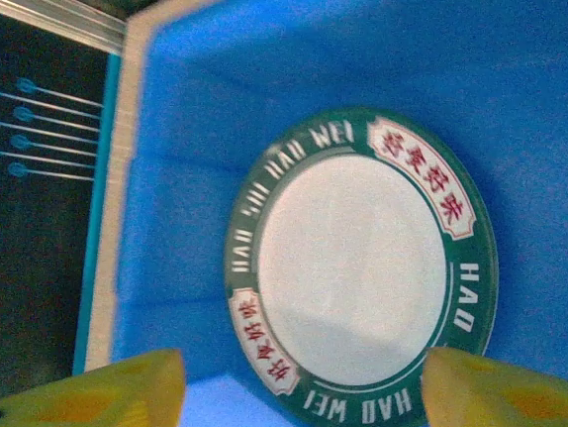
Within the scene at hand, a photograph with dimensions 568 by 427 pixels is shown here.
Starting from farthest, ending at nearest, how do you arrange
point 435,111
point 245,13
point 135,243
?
point 135,243
point 435,111
point 245,13

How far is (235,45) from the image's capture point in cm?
20.6

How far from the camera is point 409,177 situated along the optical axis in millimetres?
195

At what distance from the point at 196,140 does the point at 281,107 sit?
0.07m

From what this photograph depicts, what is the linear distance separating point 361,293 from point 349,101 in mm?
115

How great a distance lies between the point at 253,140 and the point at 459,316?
0.590 feet

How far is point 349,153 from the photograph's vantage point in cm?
22.2

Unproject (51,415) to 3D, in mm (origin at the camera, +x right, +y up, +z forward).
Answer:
(-40, -35, 67)

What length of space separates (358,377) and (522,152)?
0.461 feet

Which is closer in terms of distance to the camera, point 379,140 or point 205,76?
point 379,140

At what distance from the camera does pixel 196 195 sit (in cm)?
25.7

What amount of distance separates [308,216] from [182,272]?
0.297 ft

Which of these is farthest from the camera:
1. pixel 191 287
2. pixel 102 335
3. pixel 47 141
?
pixel 47 141

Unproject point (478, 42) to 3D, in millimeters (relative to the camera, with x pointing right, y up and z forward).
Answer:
(82, 73, 162)

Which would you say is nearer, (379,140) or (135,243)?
(379,140)

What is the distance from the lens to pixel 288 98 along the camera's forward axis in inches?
10.63

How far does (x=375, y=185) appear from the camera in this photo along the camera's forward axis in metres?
0.21

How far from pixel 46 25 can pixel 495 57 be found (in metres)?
0.55

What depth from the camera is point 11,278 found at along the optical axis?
1.735 feet

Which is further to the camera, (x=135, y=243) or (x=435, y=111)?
(x=135, y=243)

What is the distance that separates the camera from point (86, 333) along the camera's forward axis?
1.847 ft

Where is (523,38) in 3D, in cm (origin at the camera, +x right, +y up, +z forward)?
(9.6, 7.0, 15.3)

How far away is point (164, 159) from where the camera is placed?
24.0 centimetres
